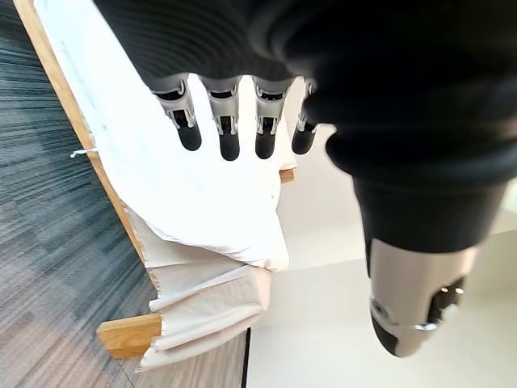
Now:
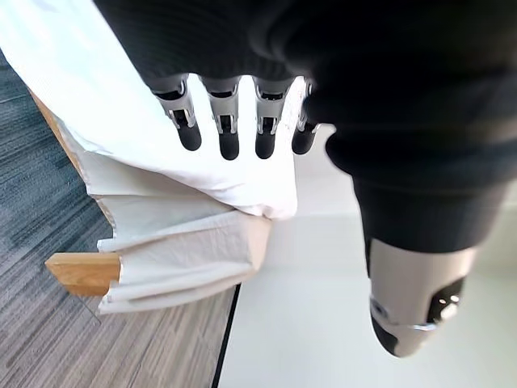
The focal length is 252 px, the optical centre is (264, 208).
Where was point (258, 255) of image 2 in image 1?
[265, 298]
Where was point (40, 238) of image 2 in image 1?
[93, 310]
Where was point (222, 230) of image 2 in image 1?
[238, 281]
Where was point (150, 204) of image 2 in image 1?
[187, 269]
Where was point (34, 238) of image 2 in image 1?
[89, 311]
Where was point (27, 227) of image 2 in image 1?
[85, 302]
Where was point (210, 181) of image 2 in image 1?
[230, 247]
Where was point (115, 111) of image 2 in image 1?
[178, 215]
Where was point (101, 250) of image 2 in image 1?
[152, 309]
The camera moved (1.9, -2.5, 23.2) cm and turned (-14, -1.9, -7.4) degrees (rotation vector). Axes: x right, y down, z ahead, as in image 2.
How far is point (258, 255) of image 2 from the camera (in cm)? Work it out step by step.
Same point in image 1: (265, 298)
Lens distortion: small
With the camera's turn undone = (265, 298) rotated by (14, 1.9, 7.4) degrees = (266, 233)
Shift in y = 233 − 255 = -22 px
Pixels from centre = 233 − 208 = 25 px
Depth = (focal length × move down − pixels from centre × move ahead) ÷ shift = (252 × (-2.5) − 25 × 23.2) ÷ (-22) = (-630 − 580) ÷ (-22) = -1210 ÷ (-22) = 55.0 cm
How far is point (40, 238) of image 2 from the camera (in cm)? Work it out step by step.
Same point in image 1: (93, 310)
Lens distortion: small
With the camera's turn undone = (93, 310) rotated by (14, 1.9, 7.4) degrees = (107, 222)
Shift in x = 107 − 40 = 67 px
Pixels from centre = 107 − 264 = -157 px
Depth = (focal length × move right − pixels from centre × move ahead) ÷ shift = (252 × 1.9 − (-157) × 23.2) ÷ 67 = (478.8 − (-3642.4)) ÷ 67 = 4121.2 ÷ 67 = 61.5 cm
